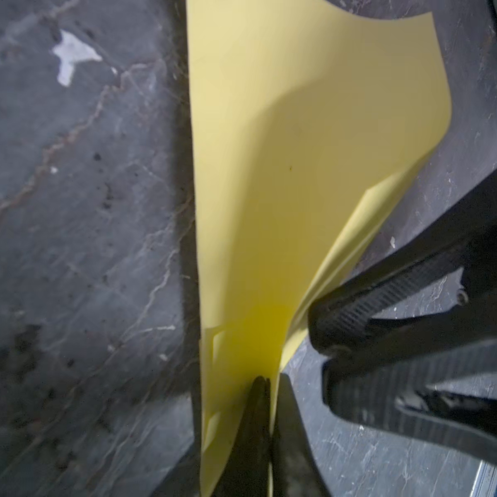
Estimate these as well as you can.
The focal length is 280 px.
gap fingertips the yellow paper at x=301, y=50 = 0.109 m
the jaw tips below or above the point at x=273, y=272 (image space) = below
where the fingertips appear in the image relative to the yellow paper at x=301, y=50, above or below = below
